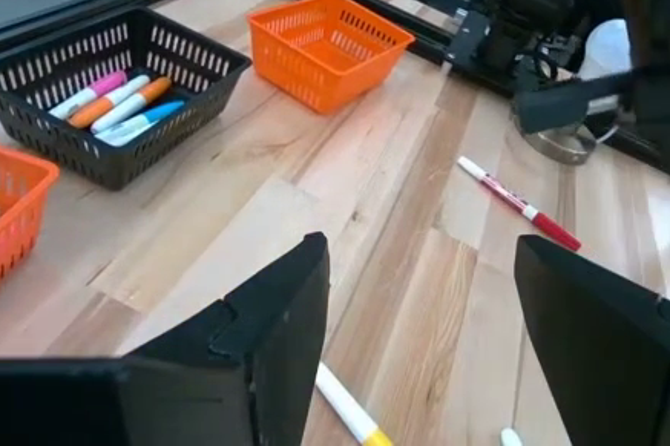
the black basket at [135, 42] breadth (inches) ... 6.0
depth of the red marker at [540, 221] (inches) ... 17.7
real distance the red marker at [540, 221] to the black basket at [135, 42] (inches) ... 15.1
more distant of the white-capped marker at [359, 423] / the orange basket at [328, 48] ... orange basket
